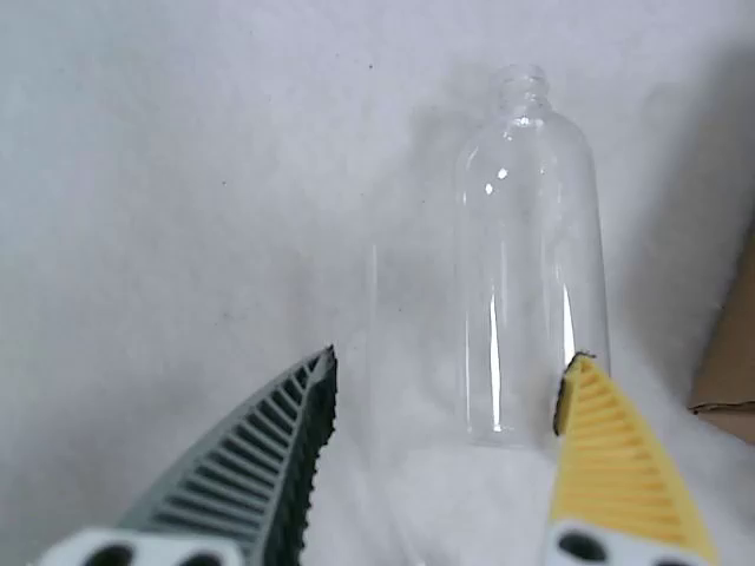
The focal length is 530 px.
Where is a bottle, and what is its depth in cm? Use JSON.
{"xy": [531, 285], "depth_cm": 17.4}
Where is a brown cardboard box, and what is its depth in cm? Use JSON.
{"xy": [722, 397], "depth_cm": 15.5}
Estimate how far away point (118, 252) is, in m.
0.170
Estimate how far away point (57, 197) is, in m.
0.173
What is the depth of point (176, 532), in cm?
7.6
